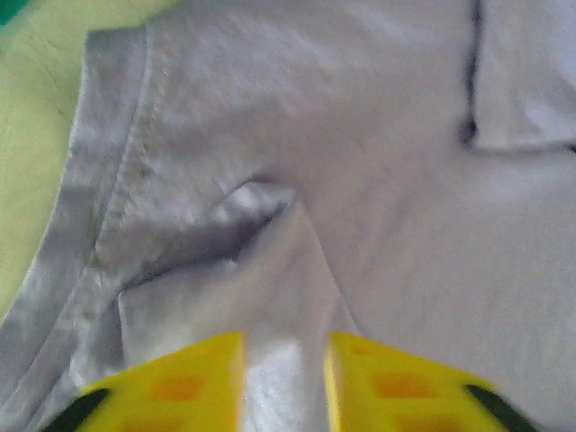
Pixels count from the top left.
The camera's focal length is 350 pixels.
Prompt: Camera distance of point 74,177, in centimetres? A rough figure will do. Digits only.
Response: 11

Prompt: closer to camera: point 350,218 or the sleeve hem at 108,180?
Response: sleeve hem at 108,180

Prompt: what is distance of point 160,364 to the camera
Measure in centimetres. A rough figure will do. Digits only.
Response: 7

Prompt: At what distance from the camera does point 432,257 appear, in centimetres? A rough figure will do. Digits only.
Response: 20

